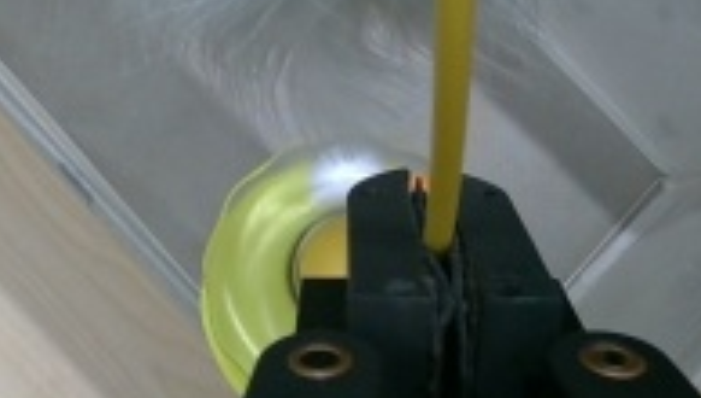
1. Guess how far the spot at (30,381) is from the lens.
45.5 cm
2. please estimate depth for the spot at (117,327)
46.3 cm
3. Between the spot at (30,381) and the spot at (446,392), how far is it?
42.3 cm
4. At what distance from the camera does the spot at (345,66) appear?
49.7 cm
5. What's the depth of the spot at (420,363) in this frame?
8.3 cm
